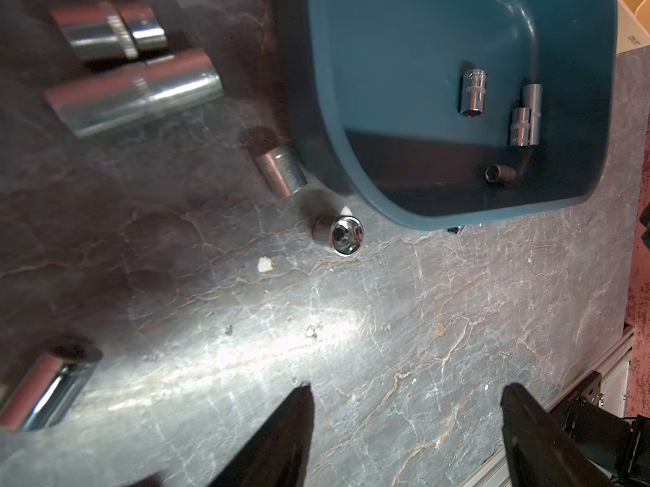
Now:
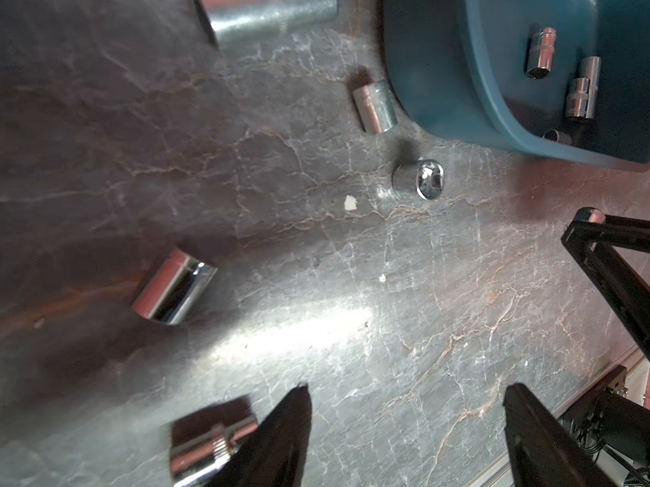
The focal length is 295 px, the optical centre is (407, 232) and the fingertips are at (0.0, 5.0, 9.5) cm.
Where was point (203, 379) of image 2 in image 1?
[101, 466]
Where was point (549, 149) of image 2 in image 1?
[452, 216]
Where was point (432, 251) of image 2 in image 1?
[366, 296]
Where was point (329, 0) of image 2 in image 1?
[208, 78]
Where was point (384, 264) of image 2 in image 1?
[310, 318]
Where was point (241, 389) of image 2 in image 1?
[149, 469]
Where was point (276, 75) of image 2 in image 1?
[164, 152]
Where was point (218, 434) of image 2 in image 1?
out of view
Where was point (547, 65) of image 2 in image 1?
[478, 106]
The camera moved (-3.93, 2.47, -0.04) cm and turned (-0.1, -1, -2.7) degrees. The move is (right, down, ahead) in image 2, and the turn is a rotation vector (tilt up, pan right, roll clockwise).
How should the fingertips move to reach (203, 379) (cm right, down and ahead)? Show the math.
In image 1: (101, 466)
Lens distortion: small
With the camera's turn undone = (101, 466) rotated by (0.1, 1, 2.7) degrees = (102, 447)
Disparity in x = 102 − 203 = -101 px
Pixels from centre = 102 − 407 = -305 px
Depth = (focal length × move right − pixels from centre × move ahead) / disparity = (295 × (-3.93) − (-305) × (-0.04)) / (-101) = (-1159.35 − 12.2) / (-101) = -1171.55 / (-101) = 11.6 cm
Right of the camera ≈ -8.1 cm
Down from the camera ≈ 5.4 cm
Offset = (right, down, depth) − fingertips = (-8.1, 5.4, 11.6) − (0.0, 5.0, 9.5) = (-8.1, 0.4, 2.1) cm
Between the fingers? no
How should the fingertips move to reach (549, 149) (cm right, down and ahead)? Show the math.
In image 1: (452, 216)
Lens distortion: small
With the camera's turn undone = (452, 216) rotated by (0.1, 1, 2.7) degrees = (458, 218)
Disparity in x = 458 − 549 = -91 px
Pixels from centre = 458 − 407 = 51 px
Depth = (focal length × move right − pixels from centre × move ahead) / disparity = (295 × (-3.93) − 51 × (-0.04)) / (-91) = (-1159.35 − (-2.04)) / (-91) = -1157.31 / (-91) = 12.7 cm
Right of the camera ≈ 6.1 cm
Down from the camera ≈ -3.4 cm
Offset = (right, down, depth) − fingertips = (6.1, -3.4, 12.7) − (0.0, 5.0, 9.5) = (6.1, -8.4, 3.2) cm
Between the fingers? no
